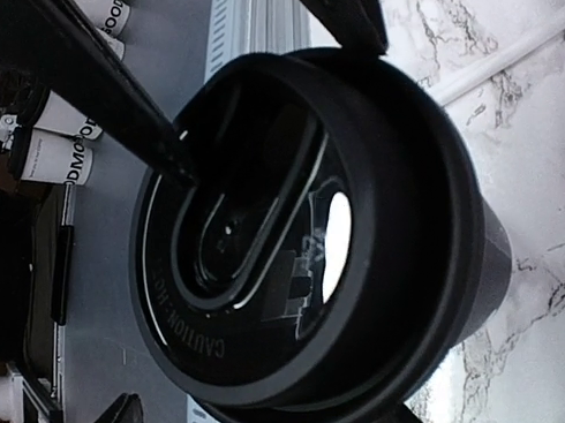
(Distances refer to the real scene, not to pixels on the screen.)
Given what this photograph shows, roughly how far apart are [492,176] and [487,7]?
0.291 ft

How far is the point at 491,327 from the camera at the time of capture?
0.147 m

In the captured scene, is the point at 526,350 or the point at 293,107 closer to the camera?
the point at 293,107

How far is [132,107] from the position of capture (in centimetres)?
6.3

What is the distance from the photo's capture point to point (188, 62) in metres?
0.379

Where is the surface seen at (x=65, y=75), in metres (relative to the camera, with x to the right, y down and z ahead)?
(-0.035, -0.022, 0.055)

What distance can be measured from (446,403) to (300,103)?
0.151 meters

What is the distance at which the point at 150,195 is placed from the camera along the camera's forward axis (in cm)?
9.3

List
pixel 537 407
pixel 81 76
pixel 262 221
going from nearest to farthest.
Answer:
pixel 81 76 < pixel 262 221 < pixel 537 407

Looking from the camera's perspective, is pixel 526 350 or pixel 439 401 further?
pixel 439 401

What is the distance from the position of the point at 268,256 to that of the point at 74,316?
0.548m

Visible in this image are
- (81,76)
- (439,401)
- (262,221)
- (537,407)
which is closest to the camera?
(81,76)

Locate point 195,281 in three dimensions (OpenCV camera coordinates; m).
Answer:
(-0.019, 0.015, 0.084)

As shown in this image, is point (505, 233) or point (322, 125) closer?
point (322, 125)

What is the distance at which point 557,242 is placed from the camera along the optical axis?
0.438ft

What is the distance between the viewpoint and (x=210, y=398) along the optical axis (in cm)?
6.9

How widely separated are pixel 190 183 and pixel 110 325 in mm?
400

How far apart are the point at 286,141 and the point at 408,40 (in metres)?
0.160

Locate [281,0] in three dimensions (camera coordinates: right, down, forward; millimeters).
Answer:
(2, -168, 287)

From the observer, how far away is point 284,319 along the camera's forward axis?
0.221ft

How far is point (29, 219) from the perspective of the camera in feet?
2.935

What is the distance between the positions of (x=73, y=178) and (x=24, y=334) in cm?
54.1

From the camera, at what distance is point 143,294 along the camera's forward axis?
0.090m
